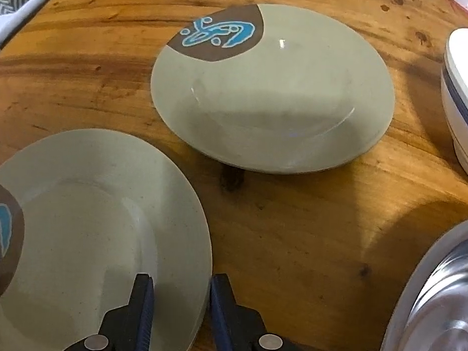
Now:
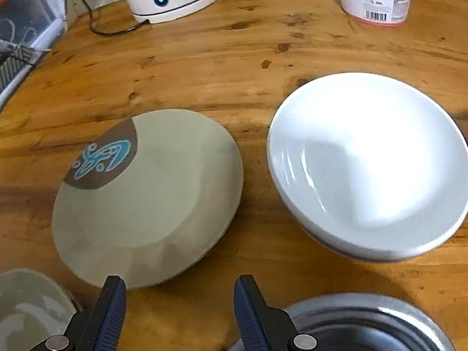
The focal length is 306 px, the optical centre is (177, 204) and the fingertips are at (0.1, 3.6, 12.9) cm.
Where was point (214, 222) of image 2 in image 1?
[362, 130]
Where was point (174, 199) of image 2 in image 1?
[309, 93]
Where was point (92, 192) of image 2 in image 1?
[205, 64]
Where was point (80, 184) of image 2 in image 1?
[189, 53]
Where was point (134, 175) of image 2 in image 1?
[257, 59]
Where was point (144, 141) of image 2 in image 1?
[270, 30]
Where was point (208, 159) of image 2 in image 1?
[351, 65]
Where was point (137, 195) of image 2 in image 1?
[261, 79]
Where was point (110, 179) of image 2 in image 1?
[227, 56]
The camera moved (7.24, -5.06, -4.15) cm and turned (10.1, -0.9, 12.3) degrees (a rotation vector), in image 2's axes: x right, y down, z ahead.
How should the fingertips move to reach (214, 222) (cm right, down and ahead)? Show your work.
In image 1: (362, 130)
Lens distortion: too large to triangulate
Estimated depth ≈ 18.3 cm
Right of the camera = (x - centre x) · depth / focal length = (214 - 177) · 18.3 / 306 = 2.2 cm
Down from the camera = (y - centre y) · depth / focal length = (222 - 204) · 18.3 / 306 = 1.1 cm
Offset = (right, down, depth) - fingertips = (2.2, 1.1, 18.3) - (0.1, 3.6, 12.9) = (2.1, -2.5, 5.4) cm
Is that point where the fingertips would close? no
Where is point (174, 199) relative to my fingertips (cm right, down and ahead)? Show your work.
In image 1: (309, 93)
Lens distortion: too large to triangulate
Estimated depth ≈ 21.3 cm
Right of the camera = (x - centre x) · depth / focal length = (174 - 177) · 21.3 / 306 = -0.2 cm
Down from the camera = (y - centre y) · depth / focal length = (199 - 204) · 21.3 / 306 = -0.3 cm
Offset = (right, down, depth) - fingertips = (-0.2, -0.3, 21.3) - (0.1, 3.6, 12.9) = (-0.3, -3.9, 8.4) cm
Is that point where the fingertips would close? no
